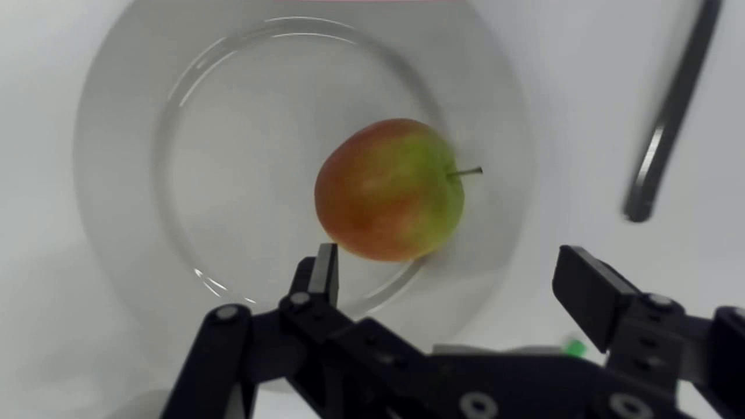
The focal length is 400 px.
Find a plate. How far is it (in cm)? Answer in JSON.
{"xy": [234, 85], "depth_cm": 23.2}
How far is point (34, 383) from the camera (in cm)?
29.2
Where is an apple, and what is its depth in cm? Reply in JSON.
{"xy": [389, 187], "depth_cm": 18.0}
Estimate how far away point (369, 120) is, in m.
0.227
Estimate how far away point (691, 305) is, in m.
0.238
